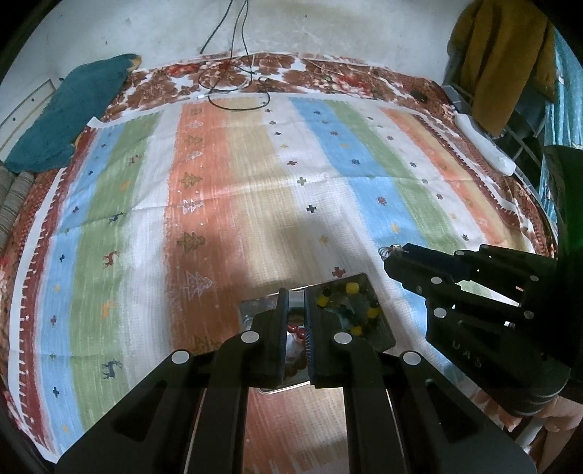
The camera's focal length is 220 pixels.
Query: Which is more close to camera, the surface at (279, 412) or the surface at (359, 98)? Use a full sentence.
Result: Weighing the surface at (279, 412) against the surface at (359, 98) for camera distance, the nearer is the surface at (279, 412).
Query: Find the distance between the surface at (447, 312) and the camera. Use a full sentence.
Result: The distance from the camera to the surface at (447, 312) is 87 millimeters.
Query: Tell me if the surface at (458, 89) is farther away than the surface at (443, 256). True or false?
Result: True
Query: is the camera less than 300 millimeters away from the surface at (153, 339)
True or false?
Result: True
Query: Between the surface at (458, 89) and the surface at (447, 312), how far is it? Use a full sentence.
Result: The surface at (447, 312) and the surface at (458, 89) sit about 1464 millimeters from each other.
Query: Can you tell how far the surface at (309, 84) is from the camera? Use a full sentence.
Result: The estimated depth of the surface at (309, 84) from the camera is 677 millimeters.
